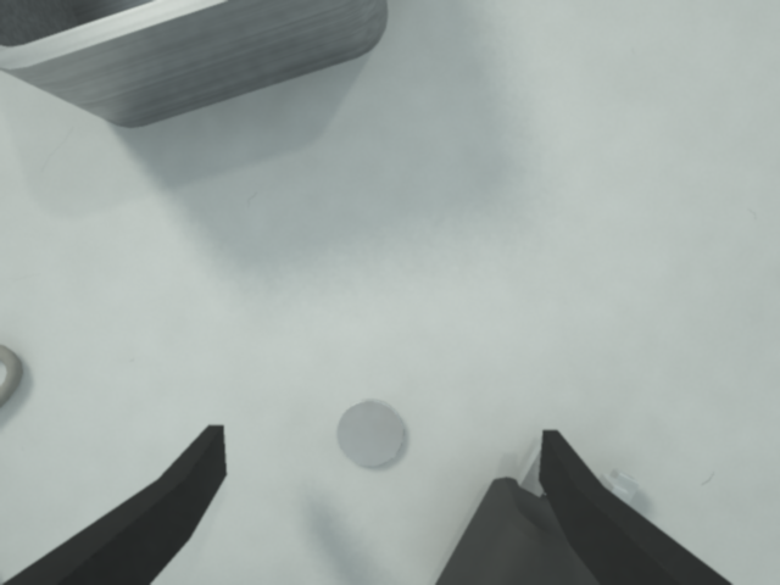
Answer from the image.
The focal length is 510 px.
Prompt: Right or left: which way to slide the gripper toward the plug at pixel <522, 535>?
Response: Right

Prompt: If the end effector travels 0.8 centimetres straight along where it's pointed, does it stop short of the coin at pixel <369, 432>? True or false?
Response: True

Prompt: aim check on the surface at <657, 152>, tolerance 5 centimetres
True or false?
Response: False

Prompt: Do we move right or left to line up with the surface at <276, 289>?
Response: Left

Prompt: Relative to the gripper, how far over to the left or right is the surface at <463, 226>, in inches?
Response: 0.9 inches to the right

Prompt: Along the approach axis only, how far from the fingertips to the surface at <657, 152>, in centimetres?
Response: 3.1 centimetres

